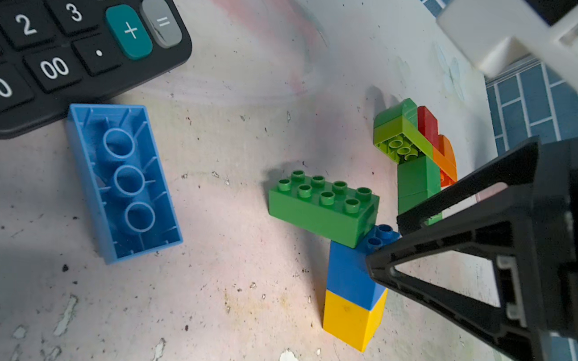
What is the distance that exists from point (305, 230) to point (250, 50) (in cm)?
13.2

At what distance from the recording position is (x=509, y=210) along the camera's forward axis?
0.128m

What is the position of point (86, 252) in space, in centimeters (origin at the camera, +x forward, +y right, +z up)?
(12.7, -9.3, -3.1)

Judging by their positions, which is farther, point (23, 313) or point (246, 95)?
point (246, 95)

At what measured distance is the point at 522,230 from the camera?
0.122 metres

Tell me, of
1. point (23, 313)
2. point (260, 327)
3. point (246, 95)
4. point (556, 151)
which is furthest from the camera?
point (246, 95)

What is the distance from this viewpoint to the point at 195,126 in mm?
185

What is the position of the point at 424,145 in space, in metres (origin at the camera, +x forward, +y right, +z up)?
(0.338, 0.141, 0.031)

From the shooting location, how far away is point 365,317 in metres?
0.195

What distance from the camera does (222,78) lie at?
21.0 cm

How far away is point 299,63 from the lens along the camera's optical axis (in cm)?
27.5

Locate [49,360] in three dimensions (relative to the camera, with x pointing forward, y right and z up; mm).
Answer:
(107, -99, -69)

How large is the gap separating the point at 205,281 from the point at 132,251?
50 millimetres

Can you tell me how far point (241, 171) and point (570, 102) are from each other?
30.19 inches

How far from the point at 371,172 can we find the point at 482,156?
1.329 ft

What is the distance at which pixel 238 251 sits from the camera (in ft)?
0.600

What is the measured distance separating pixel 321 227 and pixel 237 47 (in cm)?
13.5

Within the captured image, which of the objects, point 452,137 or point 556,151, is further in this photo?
point 452,137

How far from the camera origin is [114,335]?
0.409 ft

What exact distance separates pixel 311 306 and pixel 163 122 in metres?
0.153

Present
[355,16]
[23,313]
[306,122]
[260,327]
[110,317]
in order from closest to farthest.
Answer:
[23,313] < [110,317] < [260,327] < [306,122] < [355,16]

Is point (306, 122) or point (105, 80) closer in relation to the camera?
point (105, 80)

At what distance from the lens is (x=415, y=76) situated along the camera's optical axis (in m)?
0.456
